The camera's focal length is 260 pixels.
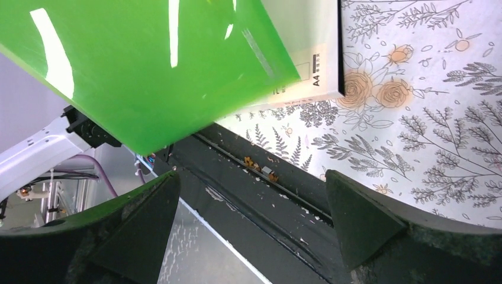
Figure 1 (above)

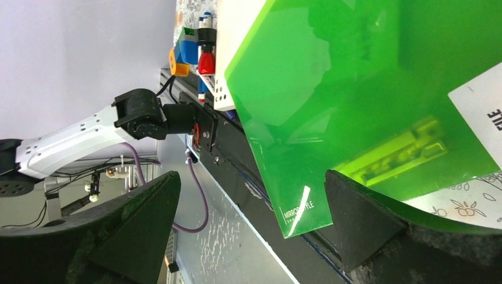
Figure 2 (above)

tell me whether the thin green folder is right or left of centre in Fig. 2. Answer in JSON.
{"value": "right"}
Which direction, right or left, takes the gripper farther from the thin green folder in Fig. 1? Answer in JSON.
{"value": "right"}
